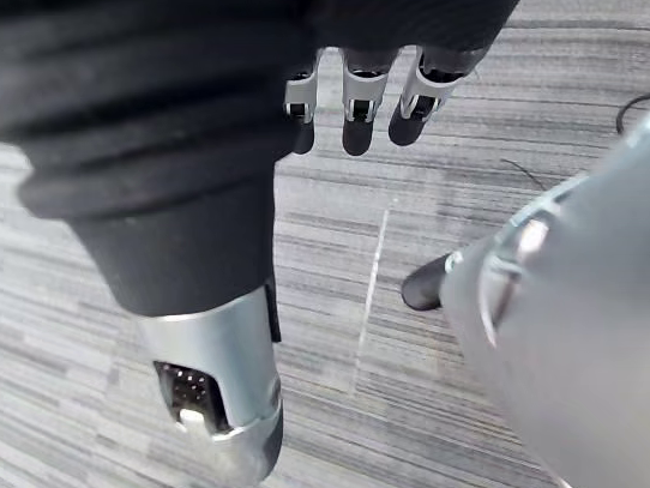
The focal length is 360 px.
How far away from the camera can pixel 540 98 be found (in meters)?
0.583

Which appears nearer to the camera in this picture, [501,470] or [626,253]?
[626,253]

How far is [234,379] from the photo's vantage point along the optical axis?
0.064m

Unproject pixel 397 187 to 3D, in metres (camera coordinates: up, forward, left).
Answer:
(0.097, 0.631, -0.123)

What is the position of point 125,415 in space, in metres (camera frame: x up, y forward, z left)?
(-0.342, 0.702, 0.398)

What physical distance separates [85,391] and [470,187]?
84.3 centimetres

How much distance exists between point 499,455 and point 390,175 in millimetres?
454

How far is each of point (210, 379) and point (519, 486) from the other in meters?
0.640

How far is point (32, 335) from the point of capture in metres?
0.778

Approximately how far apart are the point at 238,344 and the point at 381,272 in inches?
22.44

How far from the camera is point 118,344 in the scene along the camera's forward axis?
0.723m

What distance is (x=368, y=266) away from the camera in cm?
62.6

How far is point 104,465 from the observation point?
0.700m

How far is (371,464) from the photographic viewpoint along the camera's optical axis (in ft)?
1.926

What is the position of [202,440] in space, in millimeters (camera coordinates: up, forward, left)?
(-39, 72, 25)

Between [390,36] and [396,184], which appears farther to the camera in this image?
[396,184]

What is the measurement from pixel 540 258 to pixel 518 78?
0.574 meters

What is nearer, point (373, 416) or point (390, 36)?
point (390, 36)

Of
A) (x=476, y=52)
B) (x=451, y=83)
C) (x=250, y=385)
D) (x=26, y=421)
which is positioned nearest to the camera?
(x=250, y=385)

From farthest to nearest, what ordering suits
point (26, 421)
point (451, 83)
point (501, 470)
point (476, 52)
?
point (26, 421), point (501, 470), point (451, 83), point (476, 52)

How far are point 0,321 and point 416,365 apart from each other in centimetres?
93.3

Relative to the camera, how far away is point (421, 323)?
59.3 cm

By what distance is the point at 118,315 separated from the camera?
0.730 m
